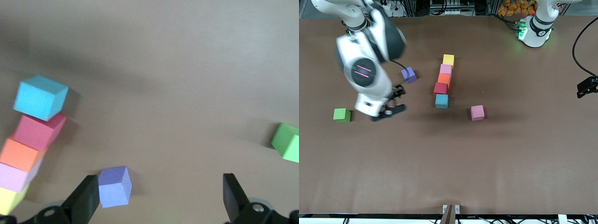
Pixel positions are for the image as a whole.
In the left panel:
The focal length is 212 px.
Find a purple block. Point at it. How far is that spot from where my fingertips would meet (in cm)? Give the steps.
Where the fingertips would meet: at (161, 176), depth: about 16.4 cm
Purple block: at (115, 187), depth: about 45.7 cm
Ahead = object depth - fingertip depth = 45.7 - 16.4 = 29.3 cm
Right of the fingertips: about -12.0 cm
Down from the fingertips: about 13.0 cm
Distance = sqrt(ahead^2 + right^2 + down^2) = sqrt(29.3^2 + (-12.0)^2 + 13.0^2) = 34.2 cm
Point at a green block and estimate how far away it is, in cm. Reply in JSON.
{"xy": [295, 143], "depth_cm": 44.4}
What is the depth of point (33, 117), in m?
0.41
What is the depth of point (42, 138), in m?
0.41
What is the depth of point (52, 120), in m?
0.42
